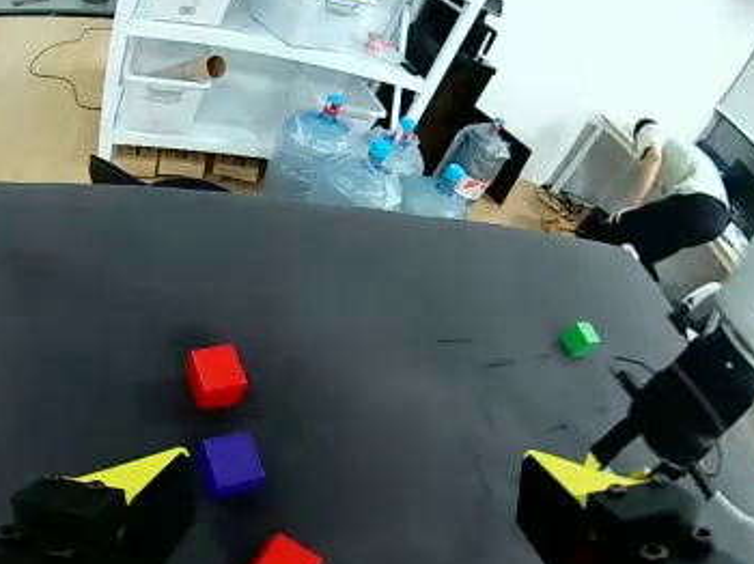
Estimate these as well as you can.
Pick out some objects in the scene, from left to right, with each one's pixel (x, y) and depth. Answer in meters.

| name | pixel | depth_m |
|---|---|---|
| clear plastic storage bin | [151, 104] | 1.314 |
| red cube | [218, 379] | 0.270 |
| purple cube | [231, 463] | 0.238 |
| large water bottle | [309, 141] | 1.355 |
| large water bottle | [356, 179] | 1.278 |
| large water bottle | [429, 196] | 1.437 |
| large water bottle | [481, 151] | 2.032 |
| green cube | [582, 339] | 0.481 |

